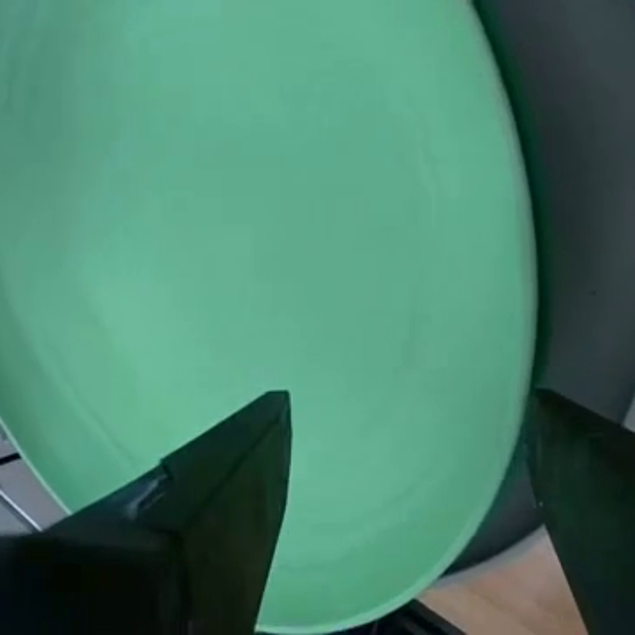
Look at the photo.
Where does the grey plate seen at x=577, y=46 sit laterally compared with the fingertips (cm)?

4.0 cm right

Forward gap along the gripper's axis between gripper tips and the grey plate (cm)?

4.6 cm

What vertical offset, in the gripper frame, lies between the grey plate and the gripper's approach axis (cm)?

6.7 cm up

